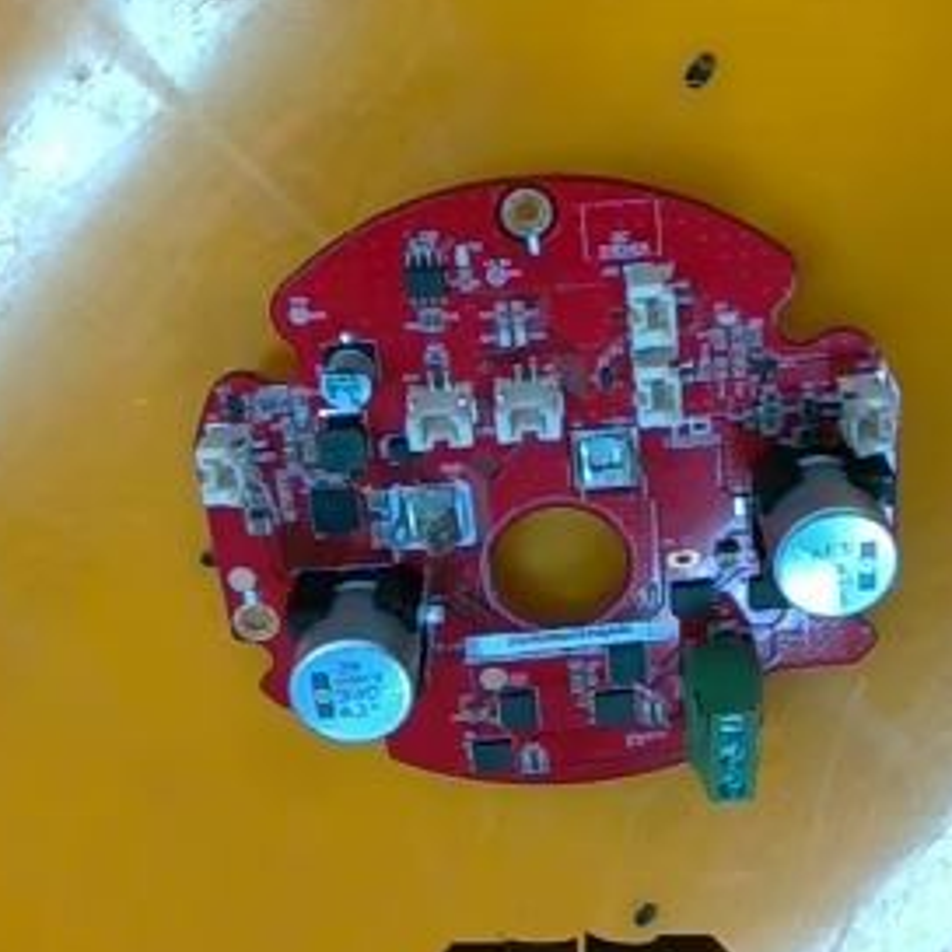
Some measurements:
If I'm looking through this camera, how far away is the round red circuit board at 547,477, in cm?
18.0
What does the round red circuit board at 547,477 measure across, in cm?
8.9
